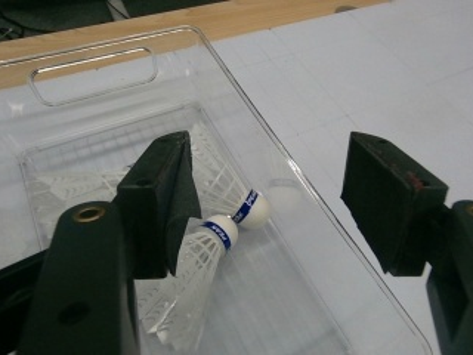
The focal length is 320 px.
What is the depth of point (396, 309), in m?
0.15
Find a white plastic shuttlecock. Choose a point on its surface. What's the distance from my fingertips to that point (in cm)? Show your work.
Where the fingertips would meet: pixel (267, 163), depth ≈ 10.8 cm
White plastic shuttlecock: pixel (173, 296), depth ≈ 20.1 cm
Ahead = object depth − fingertip depth = 20.1 − 10.8 = 9.3 cm
Right of the fingertips ≈ -5.5 cm
Down from the fingertips ≈ 7.9 cm
Total distance = √(ahead² + right² + down²) = √(9.3² + (-5.5)² + 7.9²) = 13.4 cm
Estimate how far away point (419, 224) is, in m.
0.08
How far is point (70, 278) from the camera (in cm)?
5.7
